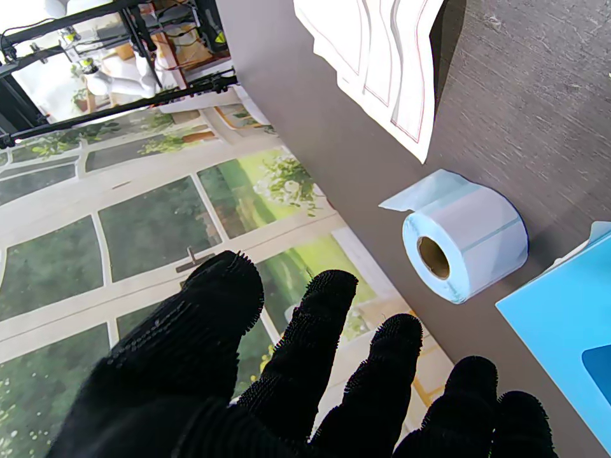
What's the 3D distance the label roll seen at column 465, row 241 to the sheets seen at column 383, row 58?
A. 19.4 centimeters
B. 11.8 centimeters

A

